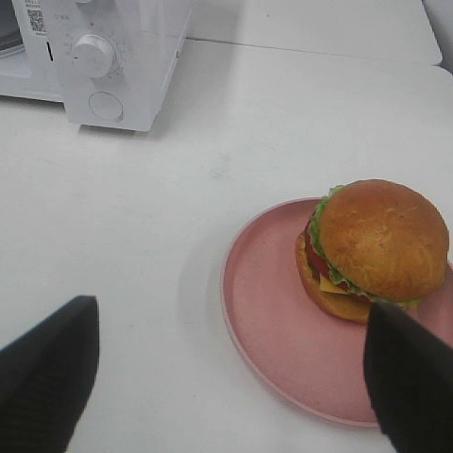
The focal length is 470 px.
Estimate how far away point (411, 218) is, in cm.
32.1
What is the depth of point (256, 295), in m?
0.388
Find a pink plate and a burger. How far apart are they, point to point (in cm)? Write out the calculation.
Pink plate: pixel (285, 330), depth ≈ 37.0 cm
Burger: pixel (375, 249), depth ≈ 31.8 cm
Difference across the image ≈ 8.7 cm
Depth difference = 37.0 - 31.8 = 5.2 cm
Distance = √(difference across the image² + depth difference²) = √(8.7² + 5.2²) = 10.1 cm
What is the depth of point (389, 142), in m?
0.545
